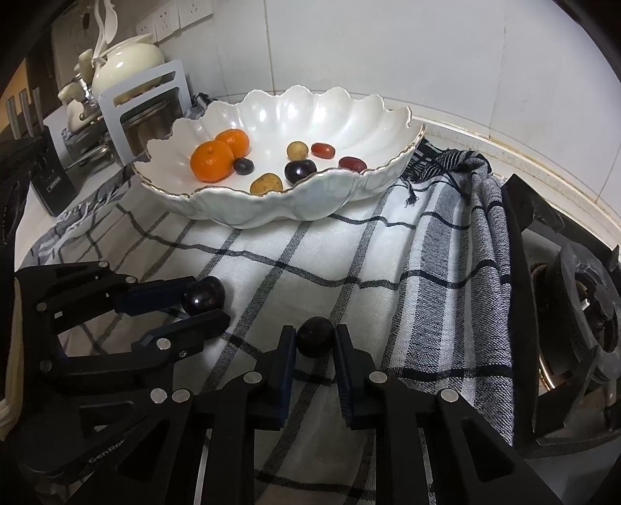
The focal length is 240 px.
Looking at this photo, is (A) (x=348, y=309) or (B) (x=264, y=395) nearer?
(B) (x=264, y=395)

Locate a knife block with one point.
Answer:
[51, 171]

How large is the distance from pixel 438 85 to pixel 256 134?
0.261m

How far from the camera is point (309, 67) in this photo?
267 mm

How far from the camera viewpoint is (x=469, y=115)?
0.228 meters

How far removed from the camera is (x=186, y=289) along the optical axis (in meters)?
0.131

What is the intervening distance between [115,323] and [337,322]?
175mm

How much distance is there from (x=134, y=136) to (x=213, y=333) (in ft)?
1.320

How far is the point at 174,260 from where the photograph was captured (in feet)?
0.580

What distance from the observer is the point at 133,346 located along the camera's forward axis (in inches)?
3.24

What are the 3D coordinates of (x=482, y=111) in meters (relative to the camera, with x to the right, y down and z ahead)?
(0.230, -0.212, 0.213)

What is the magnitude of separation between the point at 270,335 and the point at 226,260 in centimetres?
7.2

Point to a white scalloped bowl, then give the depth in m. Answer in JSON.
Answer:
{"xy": [373, 171], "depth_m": 0.134}

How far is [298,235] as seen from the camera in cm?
18.5

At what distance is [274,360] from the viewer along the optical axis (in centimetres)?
9.1

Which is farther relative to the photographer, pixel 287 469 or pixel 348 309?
pixel 348 309

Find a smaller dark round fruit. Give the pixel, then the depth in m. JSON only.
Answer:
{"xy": [315, 334], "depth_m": 0.117}

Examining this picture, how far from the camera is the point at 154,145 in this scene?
19.4 centimetres

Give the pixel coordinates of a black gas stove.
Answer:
[582,295]

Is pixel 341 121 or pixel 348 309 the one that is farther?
pixel 341 121

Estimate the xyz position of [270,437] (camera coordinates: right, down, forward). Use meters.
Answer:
(-0.023, 0.089, 0.100)

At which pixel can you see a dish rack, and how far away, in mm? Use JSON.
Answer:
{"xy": [148, 105], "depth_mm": 273}
